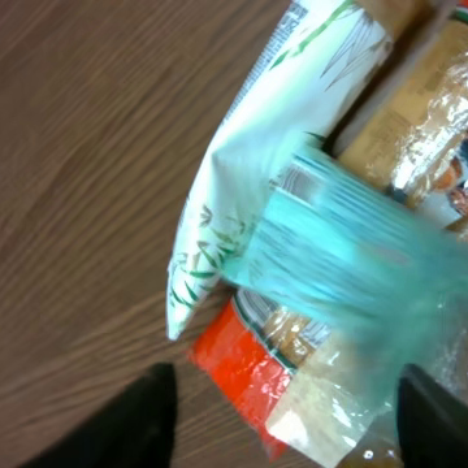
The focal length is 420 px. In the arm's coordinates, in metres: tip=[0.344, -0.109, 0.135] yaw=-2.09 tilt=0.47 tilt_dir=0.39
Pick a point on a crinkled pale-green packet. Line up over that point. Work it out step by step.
Crinkled pale-green packet: pixel (329, 46)
Going straight down, the gripper lands at: (369, 281)
Offset right in the picture: about -0.021 m
Offset up in the picture: about 0.101 m
Picture right, in the arm's axes = (cos(yaw), sin(yaw)) = (cos(-2.09), sin(-2.09)) = (-0.496, -0.868)
Picture up, in the arm's axes = (-sin(yaw), cos(yaw)) = (0.868, -0.496)
Move = offset right * picture right + offset up * picture up = -0.021 * (-0.496, -0.868) + 0.101 * (0.868, -0.496) = (0.098, -0.032) m
Target = tip + move = (0.344, -0.109) + (0.098, -0.032) = (0.442, -0.141) m
Length of the move = sqrt(0.098^2 + (-0.032)^2) = 0.103 m
Already lined up (within 0.02 m)? 0.103 >= 0.02, so no
